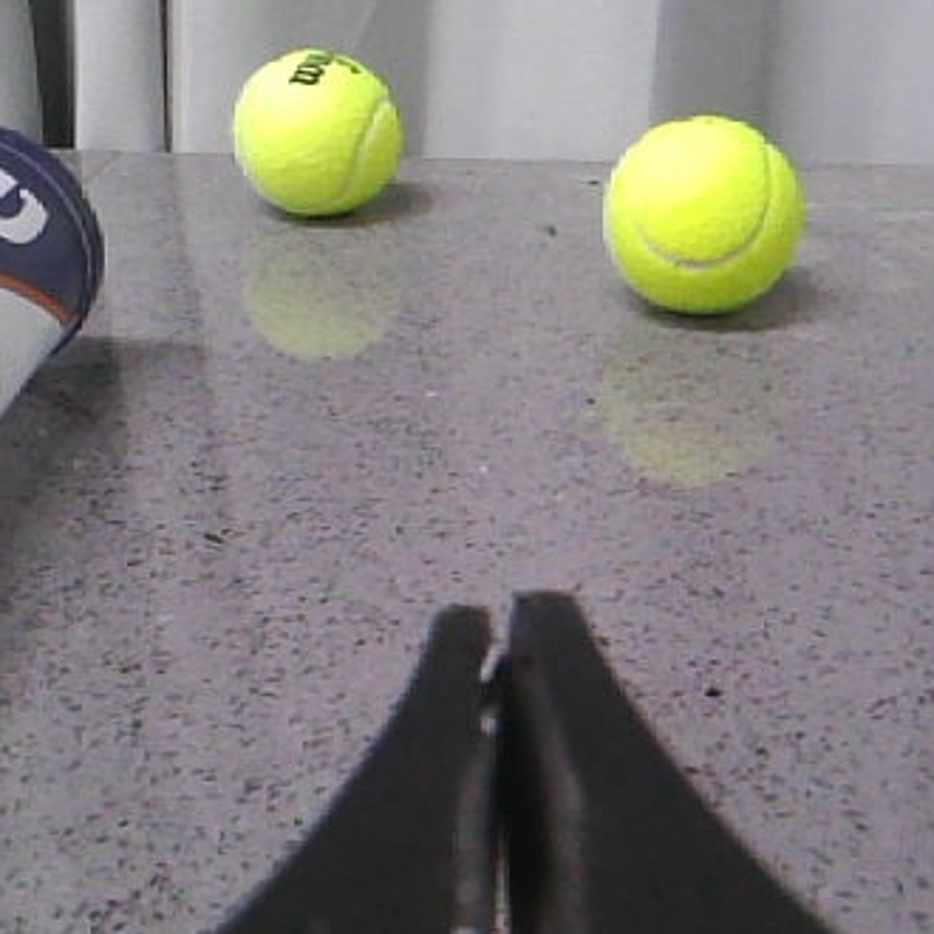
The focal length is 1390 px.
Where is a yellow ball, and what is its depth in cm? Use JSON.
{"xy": [703, 199], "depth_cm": 44.2}
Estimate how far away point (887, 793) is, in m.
0.255
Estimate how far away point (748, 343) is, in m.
0.453
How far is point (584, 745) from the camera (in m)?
0.088
